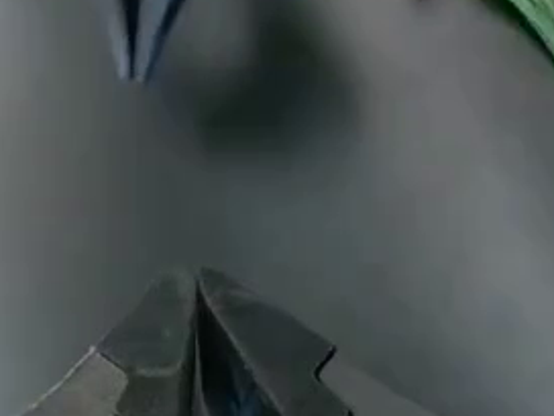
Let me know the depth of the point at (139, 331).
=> About 79 millimeters from the camera.
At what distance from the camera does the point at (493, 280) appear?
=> 391 millimeters or so.
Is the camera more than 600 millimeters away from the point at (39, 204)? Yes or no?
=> No
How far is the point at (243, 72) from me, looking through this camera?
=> Maybe 459 millimeters.
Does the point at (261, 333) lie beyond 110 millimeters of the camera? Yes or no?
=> No
